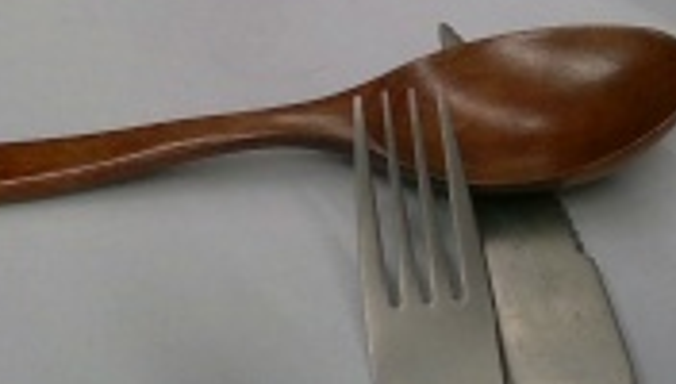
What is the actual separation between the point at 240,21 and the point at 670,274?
11.8cm

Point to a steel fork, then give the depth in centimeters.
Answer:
(420, 309), 16.2 centimeters

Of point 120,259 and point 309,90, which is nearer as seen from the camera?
point 120,259

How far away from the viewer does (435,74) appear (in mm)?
173

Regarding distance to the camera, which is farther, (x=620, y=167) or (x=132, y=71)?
(x=132, y=71)

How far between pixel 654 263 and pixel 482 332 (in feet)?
0.118

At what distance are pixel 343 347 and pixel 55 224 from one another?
0.070 meters

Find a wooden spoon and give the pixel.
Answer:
(551, 105)

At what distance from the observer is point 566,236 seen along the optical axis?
0.167 m

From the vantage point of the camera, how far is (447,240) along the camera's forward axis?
17.0cm

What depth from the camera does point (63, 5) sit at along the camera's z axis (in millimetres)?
224

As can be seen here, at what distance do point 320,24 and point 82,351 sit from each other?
0.320 ft

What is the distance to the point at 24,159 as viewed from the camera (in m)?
0.185

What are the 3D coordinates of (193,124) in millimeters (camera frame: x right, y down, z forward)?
(-32, -15, 180)

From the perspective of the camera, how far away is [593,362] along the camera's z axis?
6.01 inches

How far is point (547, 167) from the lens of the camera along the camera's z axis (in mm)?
162

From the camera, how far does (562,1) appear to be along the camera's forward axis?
20.6cm

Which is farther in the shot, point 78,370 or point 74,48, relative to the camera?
point 74,48

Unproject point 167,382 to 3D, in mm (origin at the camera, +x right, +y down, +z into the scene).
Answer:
(-32, 35, 158)
